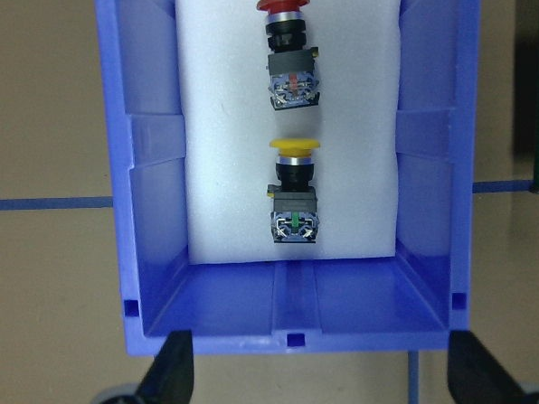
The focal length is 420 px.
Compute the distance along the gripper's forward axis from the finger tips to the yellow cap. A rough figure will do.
Approximately 16cm.

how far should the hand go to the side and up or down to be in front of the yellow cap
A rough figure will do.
Shift 1cm left and 7cm up.

